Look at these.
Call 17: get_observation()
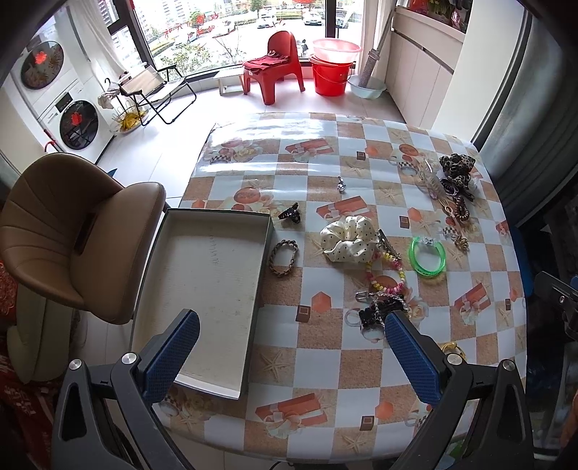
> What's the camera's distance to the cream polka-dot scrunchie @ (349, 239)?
~35.2 cm
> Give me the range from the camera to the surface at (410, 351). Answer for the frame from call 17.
~8.2 cm
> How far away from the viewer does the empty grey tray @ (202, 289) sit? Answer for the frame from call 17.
~34.7 cm
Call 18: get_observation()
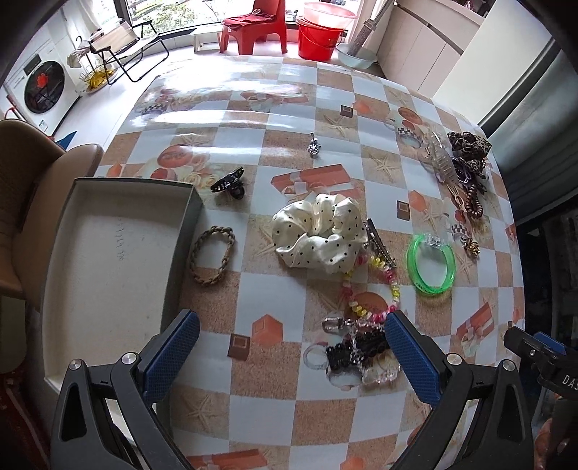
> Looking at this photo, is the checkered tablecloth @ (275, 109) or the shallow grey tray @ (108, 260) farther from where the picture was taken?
the checkered tablecloth
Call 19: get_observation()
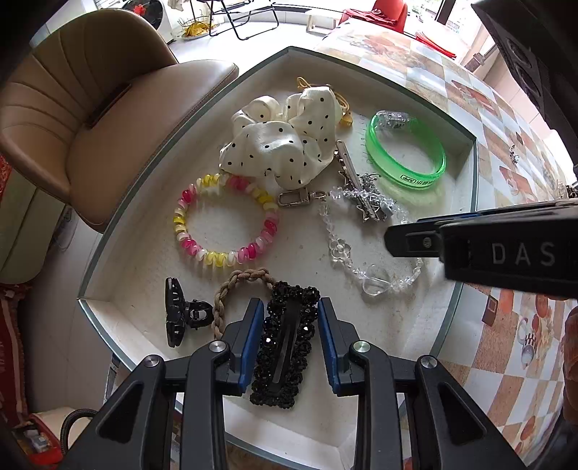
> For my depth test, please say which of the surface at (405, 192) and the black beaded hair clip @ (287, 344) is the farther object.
the surface at (405, 192)
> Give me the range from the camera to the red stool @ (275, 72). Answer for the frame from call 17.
~126.3 cm
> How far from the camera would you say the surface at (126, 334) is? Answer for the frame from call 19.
~11.3 cm
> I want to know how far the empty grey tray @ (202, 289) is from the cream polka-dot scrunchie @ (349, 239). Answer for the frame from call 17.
~25.5 cm
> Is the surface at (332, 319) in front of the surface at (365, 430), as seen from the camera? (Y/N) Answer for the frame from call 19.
N
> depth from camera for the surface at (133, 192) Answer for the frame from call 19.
~11.7 cm
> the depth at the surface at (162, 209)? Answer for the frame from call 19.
~14.3 cm
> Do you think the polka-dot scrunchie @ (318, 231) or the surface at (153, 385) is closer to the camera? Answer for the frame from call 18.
the surface at (153, 385)
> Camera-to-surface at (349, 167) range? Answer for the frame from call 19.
~14.4 cm
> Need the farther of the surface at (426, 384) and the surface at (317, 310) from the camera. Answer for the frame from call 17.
the surface at (317, 310)
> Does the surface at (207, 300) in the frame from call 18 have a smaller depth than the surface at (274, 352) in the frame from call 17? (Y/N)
Y
